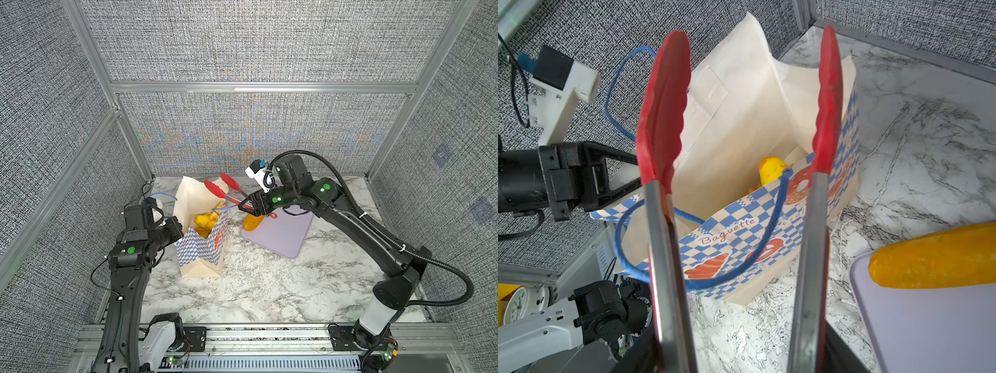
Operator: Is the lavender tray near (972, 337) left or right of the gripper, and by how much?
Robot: 0.287 m to the right
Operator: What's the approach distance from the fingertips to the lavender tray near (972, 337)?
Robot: 0.114 m
